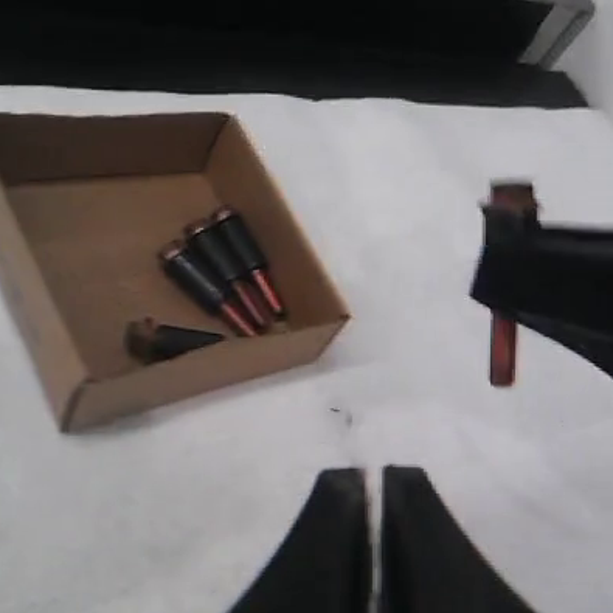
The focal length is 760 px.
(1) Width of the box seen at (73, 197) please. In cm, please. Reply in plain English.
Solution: The real width of the box seen at (73, 197) is roughly 15.4 centimeters.
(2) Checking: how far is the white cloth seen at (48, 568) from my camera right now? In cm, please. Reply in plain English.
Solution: Along the camera's viewing axis, the white cloth seen at (48, 568) is 32.0 centimeters out.
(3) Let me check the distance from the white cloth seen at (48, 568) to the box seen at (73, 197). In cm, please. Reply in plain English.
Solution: The distance from the white cloth seen at (48, 568) to the box seen at (73, 197) is 20.3 centimeters.
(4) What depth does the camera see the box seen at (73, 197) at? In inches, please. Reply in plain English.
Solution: In this image, the depth of the box seen at (73, 197) is roughly 16.8 inches.
